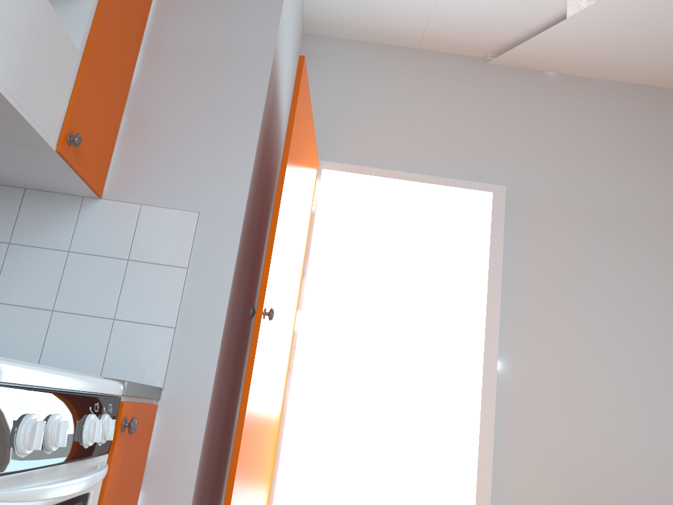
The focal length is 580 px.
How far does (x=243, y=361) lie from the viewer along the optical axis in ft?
7.97

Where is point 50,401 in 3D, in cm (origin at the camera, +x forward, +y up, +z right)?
(94, -25, -44)

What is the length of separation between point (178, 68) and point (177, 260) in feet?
2.25

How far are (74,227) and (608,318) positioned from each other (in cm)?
235

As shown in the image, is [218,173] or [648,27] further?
[648,27]

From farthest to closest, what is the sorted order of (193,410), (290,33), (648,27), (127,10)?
1. (648,27)
2. (290,33)
3. (127,10)
4. (193,410)

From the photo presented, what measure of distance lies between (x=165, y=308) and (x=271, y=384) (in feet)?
1.84

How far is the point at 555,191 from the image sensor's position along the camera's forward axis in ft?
9.55

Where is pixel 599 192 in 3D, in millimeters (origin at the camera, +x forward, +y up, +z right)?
(2917, 265, 1403)

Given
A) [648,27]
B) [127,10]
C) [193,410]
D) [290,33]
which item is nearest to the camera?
[193,410]

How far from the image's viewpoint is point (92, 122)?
1708 millimetres

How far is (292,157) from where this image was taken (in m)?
1.99

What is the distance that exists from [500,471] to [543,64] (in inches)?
80.2

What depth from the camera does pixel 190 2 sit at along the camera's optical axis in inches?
81.9

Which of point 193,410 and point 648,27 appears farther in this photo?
point 648,27

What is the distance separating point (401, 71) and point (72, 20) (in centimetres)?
187

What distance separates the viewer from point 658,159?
2980 mm

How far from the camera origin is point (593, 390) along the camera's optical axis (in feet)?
8.67

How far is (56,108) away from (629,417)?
2.61m

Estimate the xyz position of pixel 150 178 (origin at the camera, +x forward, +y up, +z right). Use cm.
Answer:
(189, 22, -55)

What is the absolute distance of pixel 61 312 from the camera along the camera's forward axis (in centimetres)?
175

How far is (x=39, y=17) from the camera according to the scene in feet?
4.47

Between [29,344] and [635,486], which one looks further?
[635,486]
